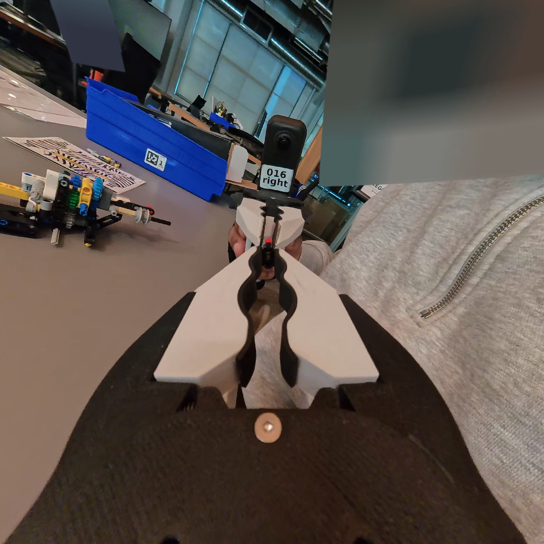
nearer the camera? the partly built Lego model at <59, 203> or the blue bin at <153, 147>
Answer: partly built Lego model
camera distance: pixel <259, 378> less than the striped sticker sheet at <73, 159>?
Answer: Yes
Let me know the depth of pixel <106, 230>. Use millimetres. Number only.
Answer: 266
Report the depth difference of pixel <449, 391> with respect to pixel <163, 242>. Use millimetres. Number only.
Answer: -171
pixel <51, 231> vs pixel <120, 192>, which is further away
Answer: pixel <120, 192>
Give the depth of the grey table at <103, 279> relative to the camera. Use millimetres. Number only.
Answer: 208
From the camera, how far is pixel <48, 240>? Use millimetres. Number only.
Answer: 212
